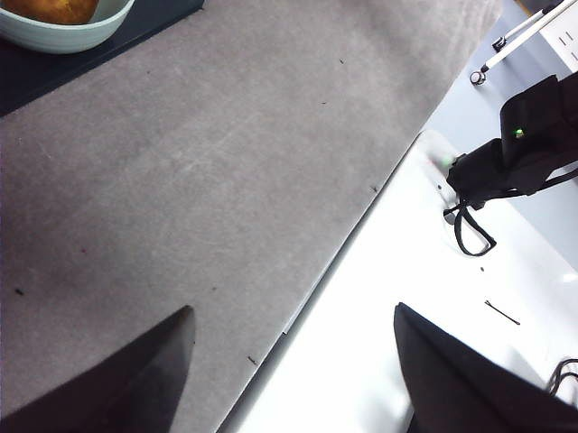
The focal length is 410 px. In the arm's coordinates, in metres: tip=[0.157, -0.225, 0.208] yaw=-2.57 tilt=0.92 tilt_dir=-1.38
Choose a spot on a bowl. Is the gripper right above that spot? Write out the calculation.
Bowl: at (64, 37)
Where the gripper would land: (172, 379)
Offset right in the image ≈ -0.110 m
Offset up in the image ≈ 0.199 m
Image right, in the arm's axes = (cos(yaw), sin(yaw)) = (cos(-2.57), sin(-2.57)) = (-0.841, -0.541)
Image up, in the arm's axes = (-sin(yaw), cos(yaw)) = (0.541, -0.841)
Move = offset right × image right + offset up × image up = -0.110 × (-0.841, -0.541) + 0.199 × (0.541, -0.841) = (0.200, -0.108) m
New position = tip + move = (0.157, -0.225) + (0.200, -0.108) = (0.357, -0.333) m
Length of the move = √(0.200² + (-0.108)²) = 0.227 m
Lined up (within 0.02 m)? 0.227 ≥ 0.02, so no
